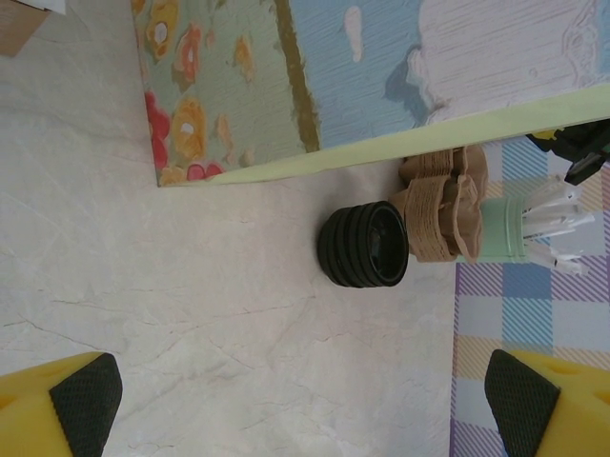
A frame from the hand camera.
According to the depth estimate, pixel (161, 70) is two hundred forty-nine millimetres from the camera.
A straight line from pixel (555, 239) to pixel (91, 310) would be eight hundred thirty-four millimetres long.
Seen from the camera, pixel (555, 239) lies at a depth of seven hundred fifty-three millimetres.
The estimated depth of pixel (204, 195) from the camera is three hundred two millimetres.
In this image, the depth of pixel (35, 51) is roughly two hundred fourteen millimetres.
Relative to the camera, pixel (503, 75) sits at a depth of one hundred twenty-one millimetres.
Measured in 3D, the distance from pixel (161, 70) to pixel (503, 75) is two hundred twelve millimetres.
